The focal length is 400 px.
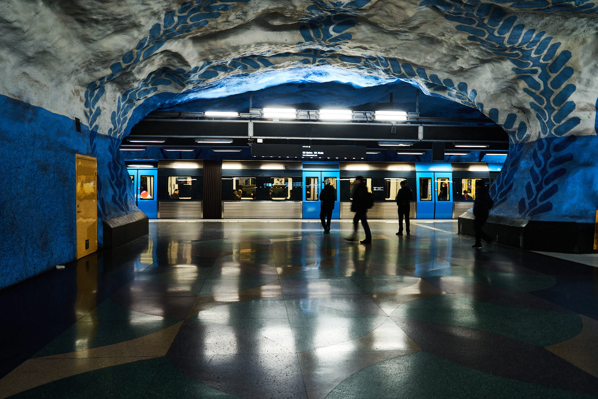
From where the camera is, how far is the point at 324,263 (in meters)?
7.02

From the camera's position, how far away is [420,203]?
60.1 feet

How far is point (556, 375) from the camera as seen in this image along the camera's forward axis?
2.77 meters

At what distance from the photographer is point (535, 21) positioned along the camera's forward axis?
277 inches

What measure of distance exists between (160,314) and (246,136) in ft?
29.2

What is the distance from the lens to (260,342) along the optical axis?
131 inches

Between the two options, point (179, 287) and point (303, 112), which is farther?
point (303, 112)

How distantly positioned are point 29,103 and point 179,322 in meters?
4.06

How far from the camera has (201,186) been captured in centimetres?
1766

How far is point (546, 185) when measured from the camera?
8719mm

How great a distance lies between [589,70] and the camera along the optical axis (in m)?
7.95

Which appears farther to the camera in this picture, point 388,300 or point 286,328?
point 388,300

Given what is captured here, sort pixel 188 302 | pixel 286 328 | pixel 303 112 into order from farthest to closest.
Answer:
1. pixel 303 112
2. pixel 188 302
3. pixel 286 328

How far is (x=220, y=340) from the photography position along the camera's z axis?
3.36 metres

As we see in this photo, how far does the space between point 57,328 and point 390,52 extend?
834 cm

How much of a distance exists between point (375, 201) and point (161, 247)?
1196cm

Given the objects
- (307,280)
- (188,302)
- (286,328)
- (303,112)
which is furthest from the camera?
(303,112)

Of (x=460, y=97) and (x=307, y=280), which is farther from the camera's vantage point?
(x=460, y=97)

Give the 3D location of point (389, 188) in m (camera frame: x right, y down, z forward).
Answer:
(4.16, -0.48, 18.31)

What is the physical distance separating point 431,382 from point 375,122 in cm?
1089

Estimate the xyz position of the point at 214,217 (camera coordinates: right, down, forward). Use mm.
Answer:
(-3787, 782, 17781)

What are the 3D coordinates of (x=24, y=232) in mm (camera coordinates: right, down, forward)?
(-3771, 454, 5480)

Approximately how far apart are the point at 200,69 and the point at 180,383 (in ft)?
26.1
